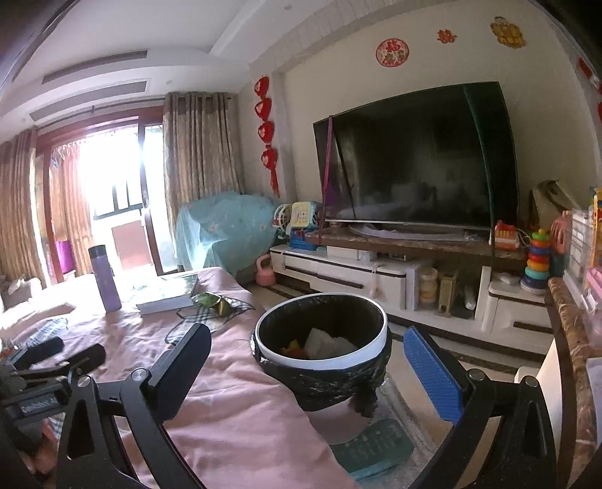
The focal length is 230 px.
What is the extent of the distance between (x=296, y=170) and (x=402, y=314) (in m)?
1.50

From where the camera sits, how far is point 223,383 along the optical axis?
0.849 ft

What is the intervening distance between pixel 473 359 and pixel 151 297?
120.1 cm

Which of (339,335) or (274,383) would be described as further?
(339,335)

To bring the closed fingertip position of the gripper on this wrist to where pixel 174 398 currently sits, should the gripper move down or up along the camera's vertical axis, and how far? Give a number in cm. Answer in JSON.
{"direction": "down", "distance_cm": 1.7}

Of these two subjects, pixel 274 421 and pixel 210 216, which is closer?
pixel 274 421

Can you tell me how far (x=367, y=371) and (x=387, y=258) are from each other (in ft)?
3.42

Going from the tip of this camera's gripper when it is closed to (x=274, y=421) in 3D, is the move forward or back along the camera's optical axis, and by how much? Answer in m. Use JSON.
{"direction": "forward", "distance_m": 0.064}

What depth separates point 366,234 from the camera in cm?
128.4

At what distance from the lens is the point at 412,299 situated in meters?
1.03

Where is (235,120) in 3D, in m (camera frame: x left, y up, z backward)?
(0.902, 1.764, -2.482)

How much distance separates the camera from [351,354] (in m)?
0.25

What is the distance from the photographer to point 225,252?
5.598ft

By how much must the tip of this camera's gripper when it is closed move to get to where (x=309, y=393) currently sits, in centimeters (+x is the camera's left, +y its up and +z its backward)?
(-0.4, -13.3, -12.7)

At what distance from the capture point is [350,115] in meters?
1.21

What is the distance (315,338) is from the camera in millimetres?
394

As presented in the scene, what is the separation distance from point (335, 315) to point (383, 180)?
1.03 m

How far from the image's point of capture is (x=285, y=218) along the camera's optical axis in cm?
184.6

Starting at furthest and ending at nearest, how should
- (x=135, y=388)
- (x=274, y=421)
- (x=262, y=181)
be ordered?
(x=262, y=181) > (x=274, y=421) > (x=135, y=388)

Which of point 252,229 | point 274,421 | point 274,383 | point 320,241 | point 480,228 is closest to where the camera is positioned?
point 274,421

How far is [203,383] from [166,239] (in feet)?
8.37

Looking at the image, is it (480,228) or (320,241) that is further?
(320,241)

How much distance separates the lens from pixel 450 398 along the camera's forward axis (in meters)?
0.06

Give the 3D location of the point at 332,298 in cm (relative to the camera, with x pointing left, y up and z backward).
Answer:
(-5.1, -7.6, -43.5)

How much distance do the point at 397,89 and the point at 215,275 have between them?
55.44 inches

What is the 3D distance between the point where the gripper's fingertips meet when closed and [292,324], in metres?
0.30

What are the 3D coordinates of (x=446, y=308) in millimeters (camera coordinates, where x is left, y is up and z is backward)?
(-672, -238, -944)
